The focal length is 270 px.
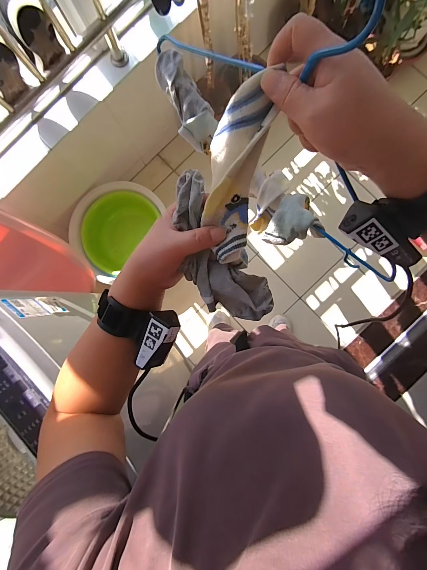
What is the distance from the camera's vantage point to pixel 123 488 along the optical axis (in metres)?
0.238

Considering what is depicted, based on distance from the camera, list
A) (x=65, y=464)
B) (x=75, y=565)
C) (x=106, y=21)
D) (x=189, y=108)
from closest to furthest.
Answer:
(x=75, y=565) < (x=65, y=464) < (x=189, y=108) < (x=106, y=21)

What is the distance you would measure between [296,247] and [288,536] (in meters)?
1.313

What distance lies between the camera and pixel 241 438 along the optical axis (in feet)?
0.764

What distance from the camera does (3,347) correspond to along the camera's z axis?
51.8 centimetres

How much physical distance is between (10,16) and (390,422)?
1.087 metres

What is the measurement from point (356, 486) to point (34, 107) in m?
1.281

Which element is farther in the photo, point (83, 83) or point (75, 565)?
point (83, 83)

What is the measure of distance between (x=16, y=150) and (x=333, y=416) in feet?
4.052

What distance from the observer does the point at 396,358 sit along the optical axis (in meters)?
1.292

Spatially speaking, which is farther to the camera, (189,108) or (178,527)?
(189,108)

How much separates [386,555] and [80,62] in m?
1.309

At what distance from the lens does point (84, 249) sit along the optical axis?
1.274 metres

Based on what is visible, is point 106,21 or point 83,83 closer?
point 106,21

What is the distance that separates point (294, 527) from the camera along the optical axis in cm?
17.0

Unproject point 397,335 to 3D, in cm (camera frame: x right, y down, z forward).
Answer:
(88.7, 24.1, 132.0)

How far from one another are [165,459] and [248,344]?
0.257m

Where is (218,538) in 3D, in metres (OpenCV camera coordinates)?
(0.003, 0.163, 0.176)

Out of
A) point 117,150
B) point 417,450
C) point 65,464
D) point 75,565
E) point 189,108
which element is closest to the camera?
point 75,565

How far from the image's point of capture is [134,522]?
0.654 ft

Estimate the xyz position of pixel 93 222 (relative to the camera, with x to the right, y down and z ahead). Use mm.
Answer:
(-545, -285, 1241)

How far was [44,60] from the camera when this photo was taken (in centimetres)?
78.1

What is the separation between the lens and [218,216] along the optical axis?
0.889 feet
